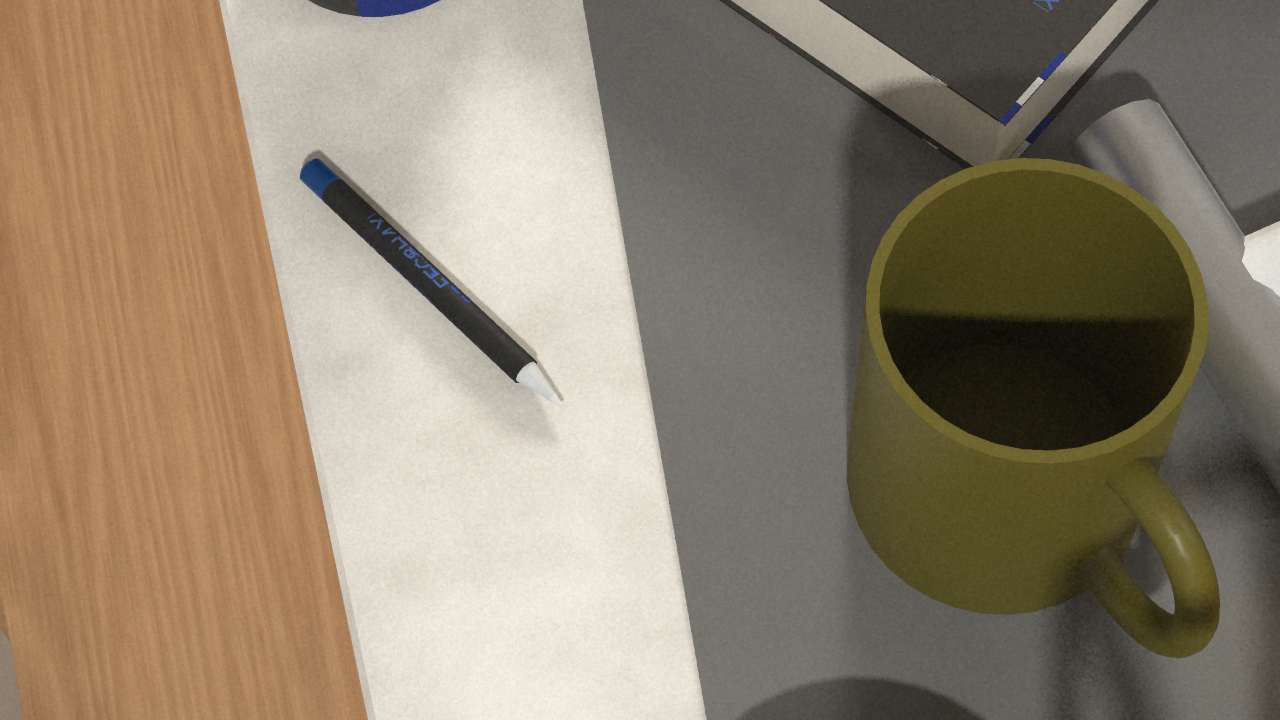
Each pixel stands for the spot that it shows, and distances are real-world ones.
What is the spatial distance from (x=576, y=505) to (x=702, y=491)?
0.032 meters

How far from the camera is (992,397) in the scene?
669mm

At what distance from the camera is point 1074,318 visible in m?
0.650

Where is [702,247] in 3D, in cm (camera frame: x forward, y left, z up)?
(69.4, -1.7, 3.0)

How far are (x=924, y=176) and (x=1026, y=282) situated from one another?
69 millimetres

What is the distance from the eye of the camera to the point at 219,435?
1.632 meters

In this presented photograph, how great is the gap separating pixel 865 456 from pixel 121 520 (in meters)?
1.057

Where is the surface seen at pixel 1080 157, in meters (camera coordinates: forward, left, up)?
(0.685, -0.115, 0.053)

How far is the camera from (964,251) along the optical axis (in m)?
0.625

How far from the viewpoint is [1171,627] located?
0.592 meters

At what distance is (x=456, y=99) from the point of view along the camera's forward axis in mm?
718

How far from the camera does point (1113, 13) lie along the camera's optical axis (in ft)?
2.296

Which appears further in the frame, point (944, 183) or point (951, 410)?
point (951, 410)

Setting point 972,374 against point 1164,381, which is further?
point 972,374

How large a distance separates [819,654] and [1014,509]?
8.0cm

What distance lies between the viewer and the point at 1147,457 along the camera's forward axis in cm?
58.3
